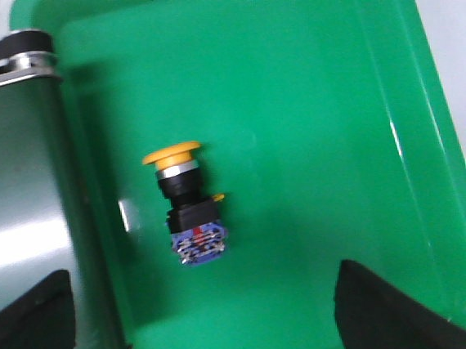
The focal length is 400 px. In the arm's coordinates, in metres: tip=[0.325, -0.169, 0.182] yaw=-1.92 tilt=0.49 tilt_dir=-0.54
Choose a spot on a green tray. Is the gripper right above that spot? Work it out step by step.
Green tray: pixel (312, 102)
Going straight down, the gripper lands at: (188, 263)
Error right in the picture ~ 0.096 m
Error up in the picture ~ 0.115 m
Picture right, in the arm's axes = (cos(yaw), sin(yaw)) = (cos(-1.92), sin(-1.92)) = (-0.342, -0.940)
Picture up, in the arm's axes = (-sin(yaw), cos(yaw)) = (0.940, -0.342)
Move = error right * picture right + error up * picture up = 0.096 * (-0.342, -0.940) + 0.115 * (0.940, -0.342) = (0.075, -0.130) m
New position = tip + move = (0.325, -0.169) + (0.075, -0.130) = (0.400, -0.299) m
Distance to move = sqrt(0.075**2 + (-0.130)**2) = 0.150 m
Lined up (within 0.02 m)? 0.150 >= 0.02, so no
